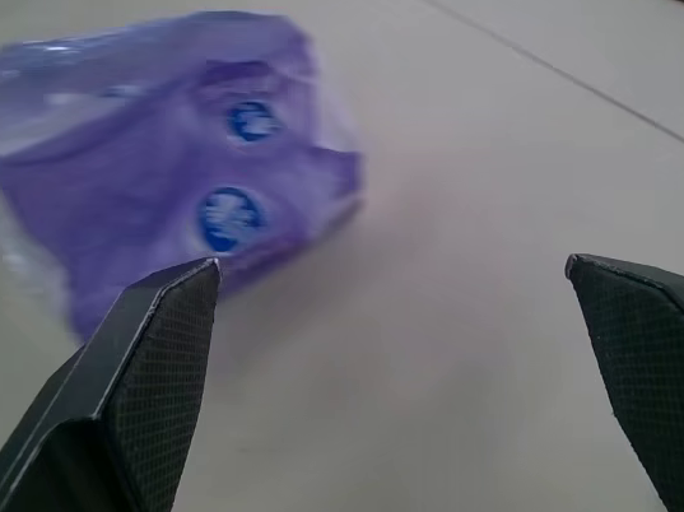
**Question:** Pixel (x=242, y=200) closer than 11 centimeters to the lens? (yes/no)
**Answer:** No.

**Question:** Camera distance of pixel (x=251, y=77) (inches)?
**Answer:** 8.1 inches.

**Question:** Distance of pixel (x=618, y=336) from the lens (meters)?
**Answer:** 0.087 meters.

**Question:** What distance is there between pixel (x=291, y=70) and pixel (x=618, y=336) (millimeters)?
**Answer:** 170 millimeters.

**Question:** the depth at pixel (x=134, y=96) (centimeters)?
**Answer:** 18.6 centimeters.

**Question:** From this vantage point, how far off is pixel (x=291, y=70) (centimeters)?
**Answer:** 21.3 centimeters.

